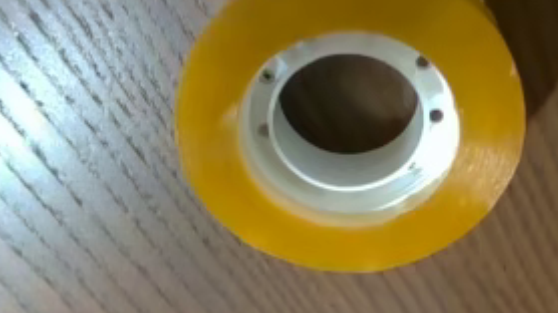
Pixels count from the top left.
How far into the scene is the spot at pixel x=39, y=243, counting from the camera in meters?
0.144
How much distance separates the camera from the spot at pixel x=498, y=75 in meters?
0.094
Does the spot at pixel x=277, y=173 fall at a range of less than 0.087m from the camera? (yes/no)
no
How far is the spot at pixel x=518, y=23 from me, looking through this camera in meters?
0.109
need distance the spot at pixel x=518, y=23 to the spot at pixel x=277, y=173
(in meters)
0.048
